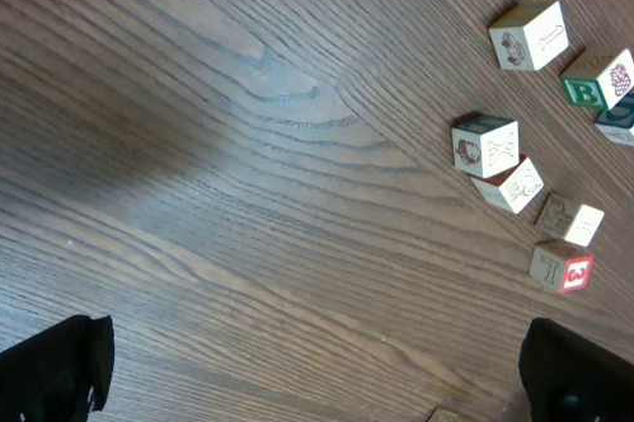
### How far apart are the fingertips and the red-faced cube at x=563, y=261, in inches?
~12.3 inches

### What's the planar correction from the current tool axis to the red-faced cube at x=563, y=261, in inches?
8.2 inches right, 4.7 inches down

